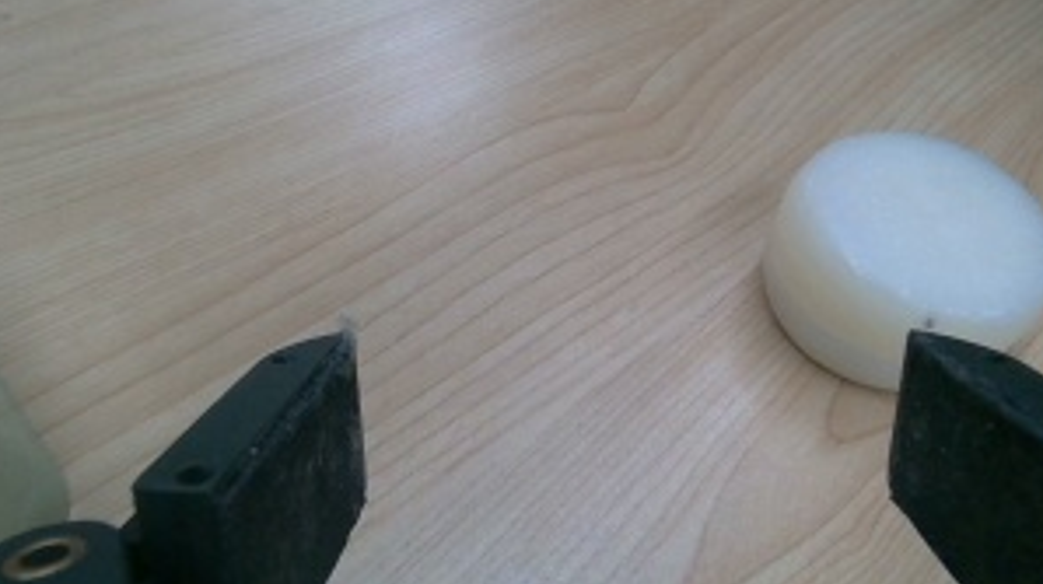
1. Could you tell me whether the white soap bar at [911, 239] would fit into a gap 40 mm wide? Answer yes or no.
no
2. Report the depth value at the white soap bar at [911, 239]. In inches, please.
about 6.8 in
